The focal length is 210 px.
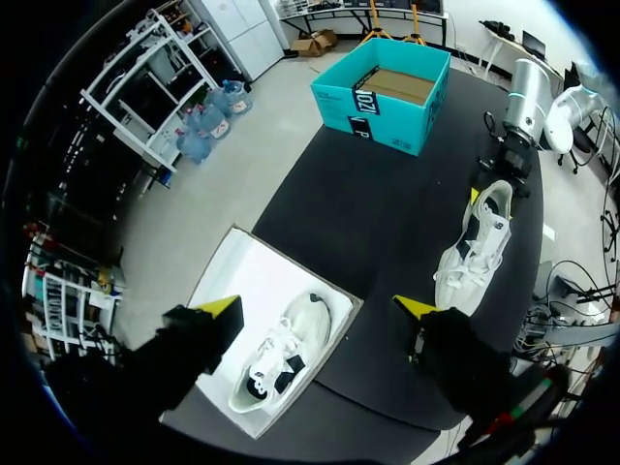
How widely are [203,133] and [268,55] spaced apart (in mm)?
1663

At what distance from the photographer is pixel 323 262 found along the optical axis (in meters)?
0.42

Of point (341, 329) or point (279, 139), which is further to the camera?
point (279, 139)

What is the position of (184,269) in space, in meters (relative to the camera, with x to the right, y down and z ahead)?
(-1.174, 0.378, 1.553)

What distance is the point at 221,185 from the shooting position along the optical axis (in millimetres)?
1721

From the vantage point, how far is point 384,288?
370mm

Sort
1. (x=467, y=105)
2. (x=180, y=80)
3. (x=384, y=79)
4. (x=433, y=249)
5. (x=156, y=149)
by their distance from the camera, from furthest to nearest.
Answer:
(x=156, y=149) → (x=180, y=80) → (x=384, y=79) → (x=467, y=105) → (x=433, y=249)

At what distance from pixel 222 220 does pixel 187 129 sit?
113.5cm

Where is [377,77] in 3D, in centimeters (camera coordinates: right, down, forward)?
(23.1, -55.4, 57.2)

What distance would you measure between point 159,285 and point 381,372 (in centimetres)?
219.6

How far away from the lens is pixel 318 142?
539 mm

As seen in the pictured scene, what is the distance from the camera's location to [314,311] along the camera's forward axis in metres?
0.34

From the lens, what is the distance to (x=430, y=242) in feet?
1.21

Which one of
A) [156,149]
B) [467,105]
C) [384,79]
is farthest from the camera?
[156,149]

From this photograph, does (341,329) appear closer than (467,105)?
Yes

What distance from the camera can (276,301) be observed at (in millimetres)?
418

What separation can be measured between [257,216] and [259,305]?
113.3 cm

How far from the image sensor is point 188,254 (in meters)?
1.59

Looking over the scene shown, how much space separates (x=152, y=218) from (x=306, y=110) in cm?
223.5

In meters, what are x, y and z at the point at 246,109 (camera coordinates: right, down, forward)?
(-0.792, -1.383, 2.011)

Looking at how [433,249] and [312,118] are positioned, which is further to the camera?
[312,118]

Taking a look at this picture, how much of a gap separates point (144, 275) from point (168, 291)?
0.61 meters

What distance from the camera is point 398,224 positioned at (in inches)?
15.85
